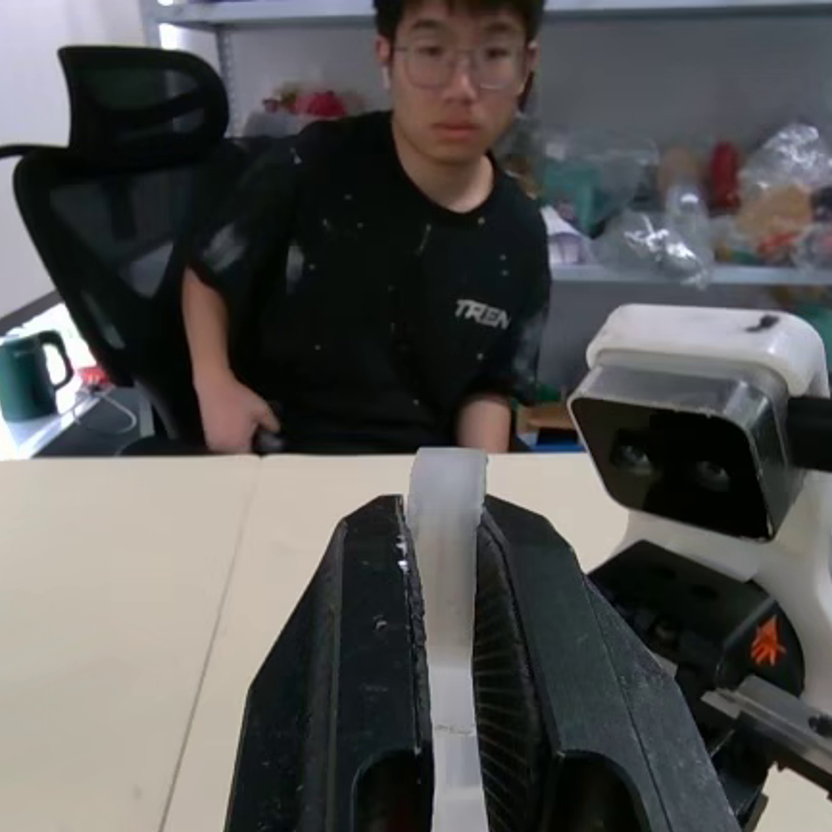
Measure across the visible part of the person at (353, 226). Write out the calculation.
Real size ≈ 42.0 cm
Opposite edges: (207, 228), (544, 225)
Size in pixels = sqrt((544 - 207)^2 + (228 - 225)^2) = 337 px
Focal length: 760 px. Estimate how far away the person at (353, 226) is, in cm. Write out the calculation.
Distance from the camera = focal length * real size / size in pixels = 760 * 42.0 / 337 = 94.7 cm
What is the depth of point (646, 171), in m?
1.50
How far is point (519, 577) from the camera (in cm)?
7.7
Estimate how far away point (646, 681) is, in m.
0.07
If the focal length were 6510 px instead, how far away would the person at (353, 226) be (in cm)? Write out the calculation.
Distance from the camera = focal length * real size / size in pixels = 6510 * 42.0 / 337 = 811.3 cm
